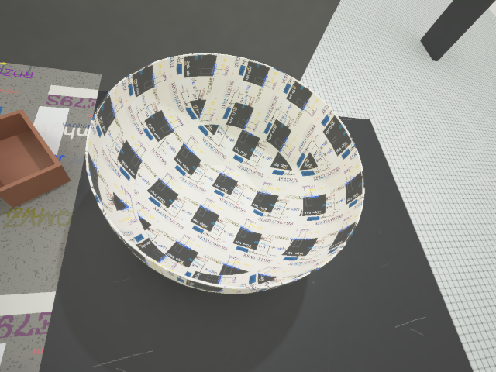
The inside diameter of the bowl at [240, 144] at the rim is 236 millimetres.
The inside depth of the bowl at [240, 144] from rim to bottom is 116 millimetres.
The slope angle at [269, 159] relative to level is 44°.
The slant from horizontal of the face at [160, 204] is 35°.
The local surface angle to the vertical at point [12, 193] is 0°.
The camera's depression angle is 57°.
